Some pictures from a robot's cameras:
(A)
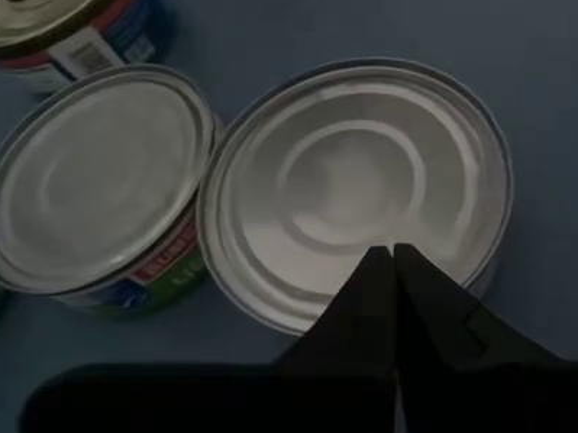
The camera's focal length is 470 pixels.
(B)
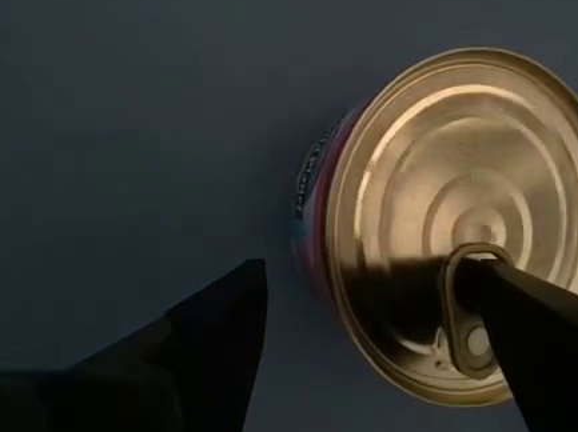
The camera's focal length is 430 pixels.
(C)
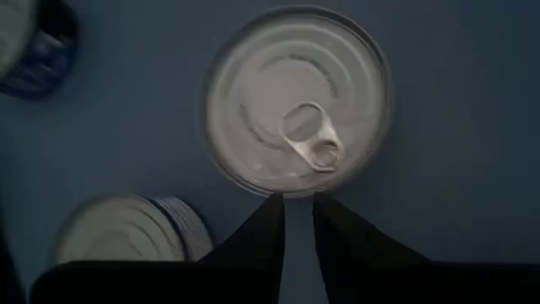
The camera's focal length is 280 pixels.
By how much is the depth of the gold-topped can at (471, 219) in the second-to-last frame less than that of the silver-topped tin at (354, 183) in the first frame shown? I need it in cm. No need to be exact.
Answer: 3 cm
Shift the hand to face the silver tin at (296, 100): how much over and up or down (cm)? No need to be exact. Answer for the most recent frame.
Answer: left by 0 cm, then up by 4 cm
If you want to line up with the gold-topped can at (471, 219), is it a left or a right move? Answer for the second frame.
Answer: right
